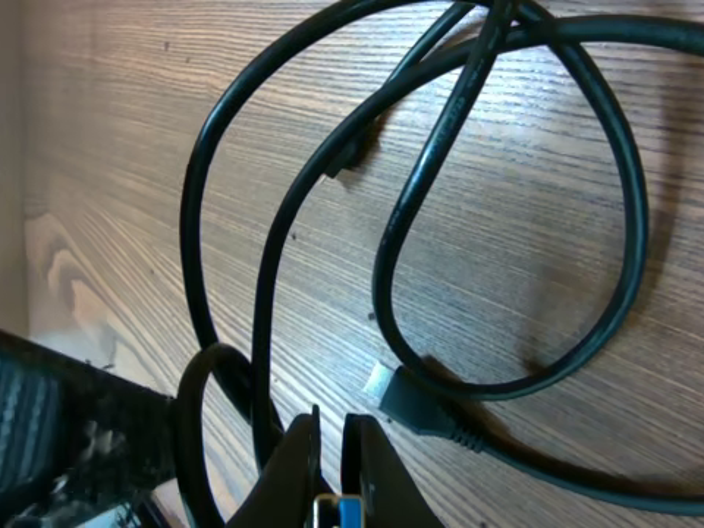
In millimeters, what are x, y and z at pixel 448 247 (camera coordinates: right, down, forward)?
(37, -6, 184)

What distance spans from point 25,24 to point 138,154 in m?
0.344

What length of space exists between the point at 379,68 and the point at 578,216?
3.98 inches

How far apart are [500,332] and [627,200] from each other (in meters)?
0.062

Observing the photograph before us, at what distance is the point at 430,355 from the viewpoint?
195 mm

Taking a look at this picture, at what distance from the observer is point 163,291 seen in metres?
0.358

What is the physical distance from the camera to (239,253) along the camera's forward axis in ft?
0.923

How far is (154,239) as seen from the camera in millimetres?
361

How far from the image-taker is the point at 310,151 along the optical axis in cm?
23.1

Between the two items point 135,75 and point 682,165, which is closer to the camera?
point 682,165

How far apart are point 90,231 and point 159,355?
16.9 centimetres

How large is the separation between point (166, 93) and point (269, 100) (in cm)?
11.9

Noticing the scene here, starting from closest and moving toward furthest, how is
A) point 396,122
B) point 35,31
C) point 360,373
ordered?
1. point 396,122
2. point 360,373
3. point 35,31

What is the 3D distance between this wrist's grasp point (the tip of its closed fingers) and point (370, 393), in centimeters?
12.7

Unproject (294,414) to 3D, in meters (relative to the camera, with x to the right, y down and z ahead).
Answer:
(-0.032, 0.083, 0.263)

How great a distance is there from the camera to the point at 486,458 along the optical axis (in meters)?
0.182

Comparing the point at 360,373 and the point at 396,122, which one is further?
the point at 360,373

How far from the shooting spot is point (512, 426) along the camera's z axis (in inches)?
6.83

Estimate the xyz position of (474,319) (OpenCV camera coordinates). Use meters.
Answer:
(0.046, 0.021, 0.179)

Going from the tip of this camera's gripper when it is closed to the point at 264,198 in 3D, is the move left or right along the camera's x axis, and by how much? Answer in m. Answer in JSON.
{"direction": "left", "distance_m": 0.045}

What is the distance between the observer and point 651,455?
0.471 ft

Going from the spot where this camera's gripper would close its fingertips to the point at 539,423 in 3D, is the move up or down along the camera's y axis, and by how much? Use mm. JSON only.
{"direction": "down", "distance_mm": 21}

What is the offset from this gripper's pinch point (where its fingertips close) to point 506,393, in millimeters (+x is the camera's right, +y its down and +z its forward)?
(56, 10, 71)

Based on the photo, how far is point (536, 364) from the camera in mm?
165

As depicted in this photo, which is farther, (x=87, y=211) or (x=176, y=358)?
(x=87, y=211)

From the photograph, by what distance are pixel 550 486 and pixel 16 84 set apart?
70.3cm

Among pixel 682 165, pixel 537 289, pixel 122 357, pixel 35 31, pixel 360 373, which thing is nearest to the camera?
pixel 682 165
